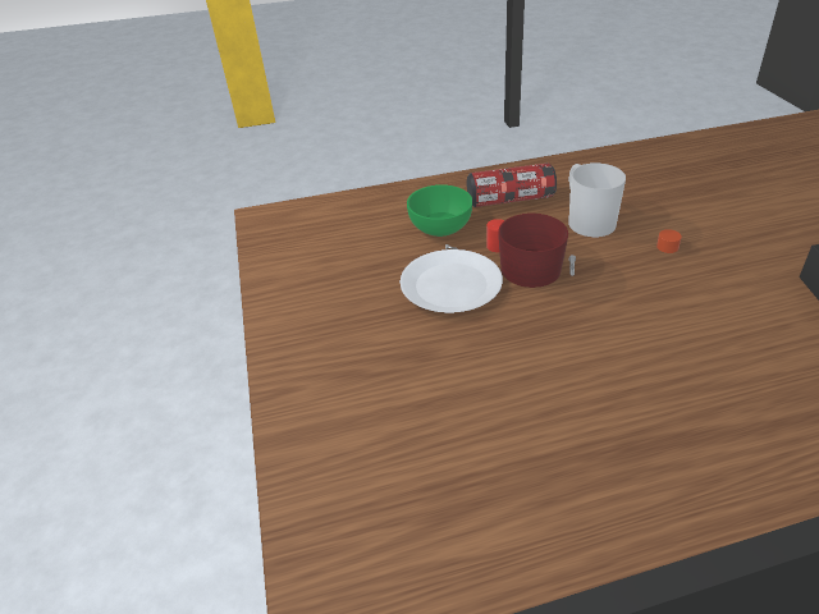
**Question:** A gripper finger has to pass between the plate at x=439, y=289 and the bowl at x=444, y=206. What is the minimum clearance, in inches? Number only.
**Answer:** 1.4

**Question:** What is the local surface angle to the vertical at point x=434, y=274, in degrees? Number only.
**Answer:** 89

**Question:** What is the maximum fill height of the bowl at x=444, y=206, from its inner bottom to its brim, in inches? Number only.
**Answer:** 1.5

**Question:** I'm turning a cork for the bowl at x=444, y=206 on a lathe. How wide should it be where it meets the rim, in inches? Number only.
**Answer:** 3.6

